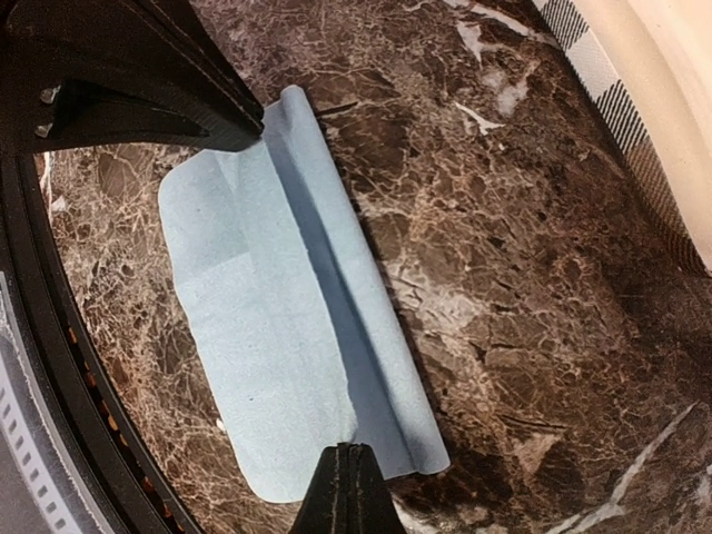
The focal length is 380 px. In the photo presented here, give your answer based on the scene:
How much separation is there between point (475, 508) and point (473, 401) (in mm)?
38

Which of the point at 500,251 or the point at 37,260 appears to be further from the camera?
the point at 37,260

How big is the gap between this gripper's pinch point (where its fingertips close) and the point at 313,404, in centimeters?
2.7

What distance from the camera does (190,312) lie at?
0.133 metres

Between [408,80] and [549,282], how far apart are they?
0.083 m

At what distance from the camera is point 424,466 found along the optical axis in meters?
0.105

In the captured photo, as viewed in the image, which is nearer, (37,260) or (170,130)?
(170,130)

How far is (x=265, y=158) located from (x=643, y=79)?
0.469 feet

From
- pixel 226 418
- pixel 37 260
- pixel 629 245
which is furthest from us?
pixel 37 260

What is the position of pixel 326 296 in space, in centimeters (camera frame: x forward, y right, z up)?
(11.8, -0.6, -0.9)

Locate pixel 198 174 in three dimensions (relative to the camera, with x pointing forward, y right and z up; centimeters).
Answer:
(13.8, -5.7, 3.7)

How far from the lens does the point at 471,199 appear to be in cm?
11.4

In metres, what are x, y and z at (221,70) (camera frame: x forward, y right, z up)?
(0.090, -0.033, 0.053)

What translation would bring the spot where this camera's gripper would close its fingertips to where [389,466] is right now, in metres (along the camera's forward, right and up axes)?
(0.013, 0.013, -0.010)

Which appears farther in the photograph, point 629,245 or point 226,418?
point 226,418

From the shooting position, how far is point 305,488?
11.6 cm

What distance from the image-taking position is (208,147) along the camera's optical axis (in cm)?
11.1

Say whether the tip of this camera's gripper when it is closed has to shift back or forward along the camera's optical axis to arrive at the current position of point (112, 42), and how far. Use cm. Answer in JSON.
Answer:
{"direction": "back", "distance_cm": 3.7}

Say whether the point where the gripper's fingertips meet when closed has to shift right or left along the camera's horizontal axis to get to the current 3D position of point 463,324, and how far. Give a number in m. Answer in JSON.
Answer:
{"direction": "right", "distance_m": 0.035}

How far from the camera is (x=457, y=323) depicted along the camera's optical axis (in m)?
0.111

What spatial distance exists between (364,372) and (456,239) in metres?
0.049

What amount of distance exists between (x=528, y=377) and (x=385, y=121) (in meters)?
0.095

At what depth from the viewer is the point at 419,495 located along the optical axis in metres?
0.107

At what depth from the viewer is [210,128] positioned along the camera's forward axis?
0.326 ft

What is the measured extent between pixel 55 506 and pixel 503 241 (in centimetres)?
26.0

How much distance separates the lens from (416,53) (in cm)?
12.3

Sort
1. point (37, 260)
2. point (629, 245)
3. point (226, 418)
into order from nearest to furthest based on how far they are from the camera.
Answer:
point (629, 245) < point (226, 418) < point (37, 260)
